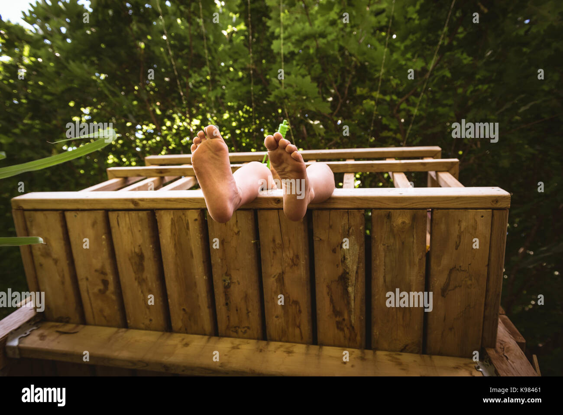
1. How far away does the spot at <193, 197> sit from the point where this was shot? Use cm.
110.8 centimetres
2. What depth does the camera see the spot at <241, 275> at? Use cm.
114.2 centimetres
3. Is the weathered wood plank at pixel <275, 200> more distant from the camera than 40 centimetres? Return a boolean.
true
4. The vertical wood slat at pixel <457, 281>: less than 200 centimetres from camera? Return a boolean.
true
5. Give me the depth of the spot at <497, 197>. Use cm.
96.3 centimetres
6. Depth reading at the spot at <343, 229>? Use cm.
105.9 centimetres
